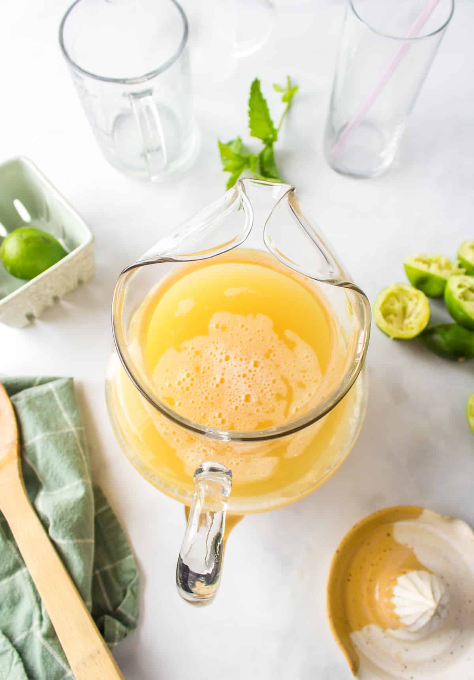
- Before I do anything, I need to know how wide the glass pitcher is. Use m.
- 0.150 metres
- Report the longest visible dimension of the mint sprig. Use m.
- 0.096 metres
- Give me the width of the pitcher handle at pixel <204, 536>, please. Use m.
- 0.020 metres
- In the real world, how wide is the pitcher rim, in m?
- 0.127 metres
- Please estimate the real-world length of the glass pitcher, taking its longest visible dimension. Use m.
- 0.252 metres
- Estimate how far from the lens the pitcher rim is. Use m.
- 0.465 metres
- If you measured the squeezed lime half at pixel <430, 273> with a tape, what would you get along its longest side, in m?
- 0.043 metres
